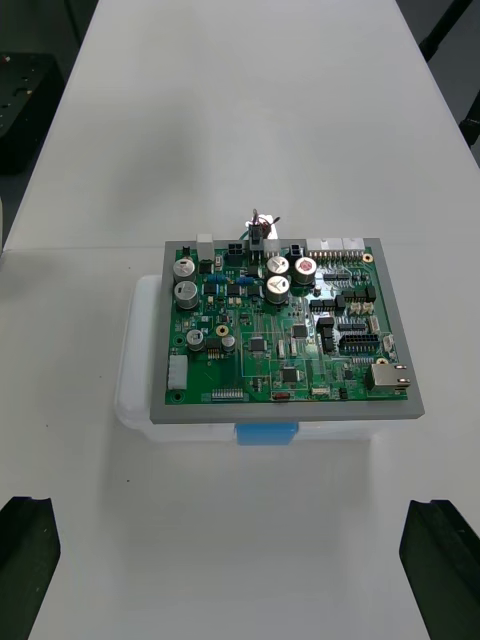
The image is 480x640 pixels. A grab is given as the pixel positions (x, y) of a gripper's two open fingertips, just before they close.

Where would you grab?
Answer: [[253, 304], [321, 262]]

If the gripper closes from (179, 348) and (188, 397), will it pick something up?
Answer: No

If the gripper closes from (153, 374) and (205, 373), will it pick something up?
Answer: Yes

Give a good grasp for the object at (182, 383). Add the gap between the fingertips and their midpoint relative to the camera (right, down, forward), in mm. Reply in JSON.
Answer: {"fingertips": [[156, 374], [203, 373]], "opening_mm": 34, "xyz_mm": [-40, 38, 285]}

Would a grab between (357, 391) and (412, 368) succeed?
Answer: Yes

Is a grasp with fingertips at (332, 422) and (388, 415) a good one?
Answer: No

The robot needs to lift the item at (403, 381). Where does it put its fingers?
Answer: [[379, 354], [390, 407]]

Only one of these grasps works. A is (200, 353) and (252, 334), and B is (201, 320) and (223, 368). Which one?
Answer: B

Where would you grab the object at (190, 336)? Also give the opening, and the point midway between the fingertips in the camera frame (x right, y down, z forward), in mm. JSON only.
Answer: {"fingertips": [[180, 330], [244, 359]], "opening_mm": 54, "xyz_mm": [-17, 17, 294]}

